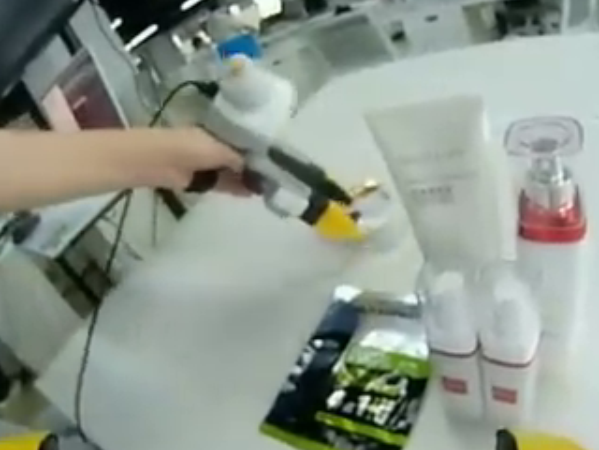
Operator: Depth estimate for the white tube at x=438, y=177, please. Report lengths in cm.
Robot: roughly 18.8 centimetres
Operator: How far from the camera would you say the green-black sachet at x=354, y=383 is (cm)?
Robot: roughly 28.4 centimetres
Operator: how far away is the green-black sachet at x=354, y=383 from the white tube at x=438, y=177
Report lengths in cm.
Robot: roughly 17.5 centimetres
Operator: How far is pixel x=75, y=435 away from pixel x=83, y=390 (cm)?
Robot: roughly 7.4 centimetres
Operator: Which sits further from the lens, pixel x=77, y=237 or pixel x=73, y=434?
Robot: pixel x=77, y=237
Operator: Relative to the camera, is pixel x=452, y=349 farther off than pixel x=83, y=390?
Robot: no
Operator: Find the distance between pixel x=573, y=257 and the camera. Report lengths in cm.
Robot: roughly 16.0 centimetres
